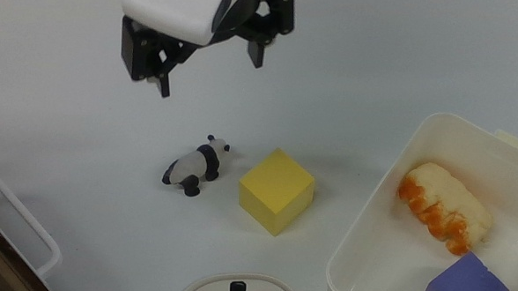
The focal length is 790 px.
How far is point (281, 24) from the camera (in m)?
0.677
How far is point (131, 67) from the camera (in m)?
0.648
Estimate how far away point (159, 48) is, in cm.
66.9
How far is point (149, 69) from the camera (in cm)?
66.5
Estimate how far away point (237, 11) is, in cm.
58.9
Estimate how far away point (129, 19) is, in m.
0.620
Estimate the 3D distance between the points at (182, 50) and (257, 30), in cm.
6.9
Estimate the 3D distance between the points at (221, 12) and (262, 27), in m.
0.161
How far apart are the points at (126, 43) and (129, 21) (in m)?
0.027
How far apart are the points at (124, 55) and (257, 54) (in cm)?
12.3
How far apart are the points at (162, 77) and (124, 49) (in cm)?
4.0
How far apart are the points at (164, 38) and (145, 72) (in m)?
0.034
